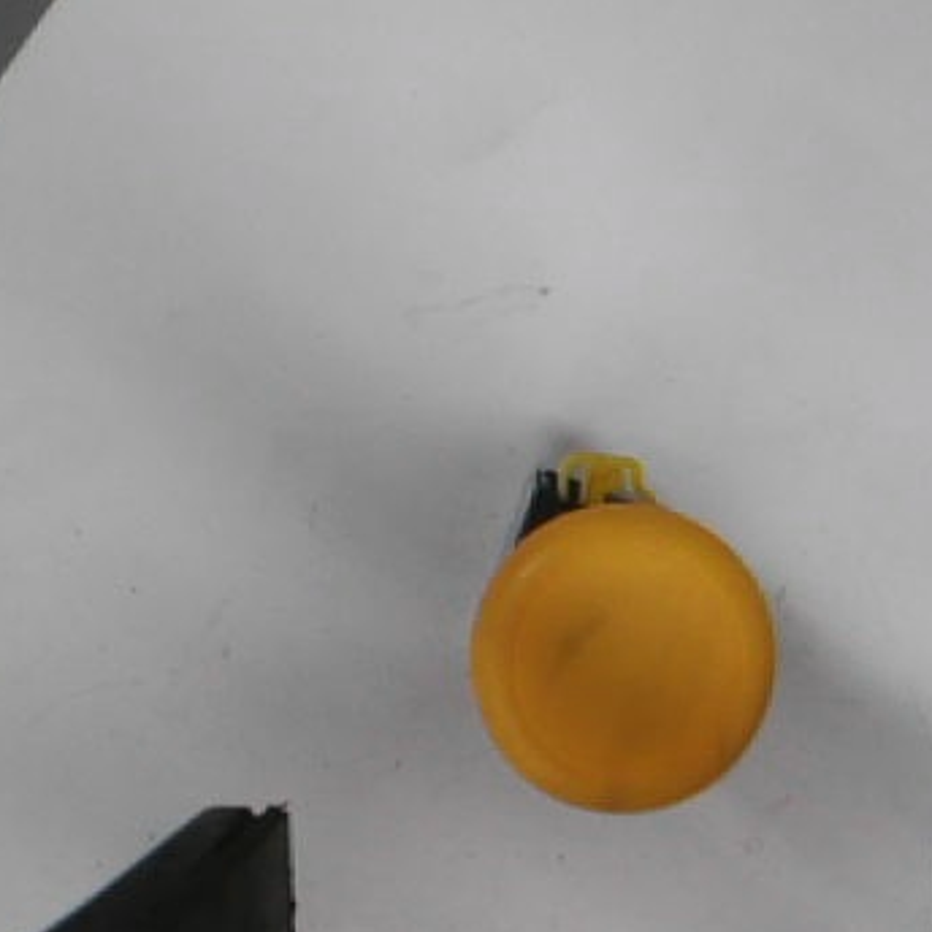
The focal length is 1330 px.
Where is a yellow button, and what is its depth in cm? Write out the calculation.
Location: (621, 635)
Edges: (623, 505), (623, 811)
Apparent size = 811 − 505 = 306 px
True size ≈ 3.8 cm
Depth = focal length × true size / apparent size = 1330 × 3.8 / 306 = 16.5 cm
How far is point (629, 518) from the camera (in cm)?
16.5
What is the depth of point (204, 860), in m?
0.104
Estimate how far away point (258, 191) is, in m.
0.225
